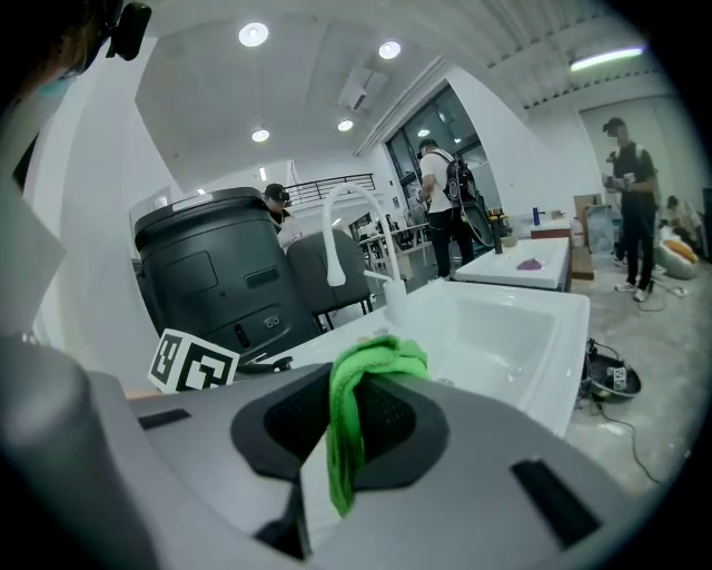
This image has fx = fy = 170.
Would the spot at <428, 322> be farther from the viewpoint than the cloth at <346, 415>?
Yes
